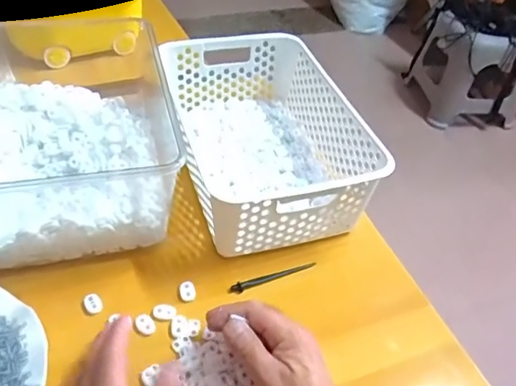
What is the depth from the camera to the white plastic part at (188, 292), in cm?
53.8
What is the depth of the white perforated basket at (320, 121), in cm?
65.3
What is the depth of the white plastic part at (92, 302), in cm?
51.9
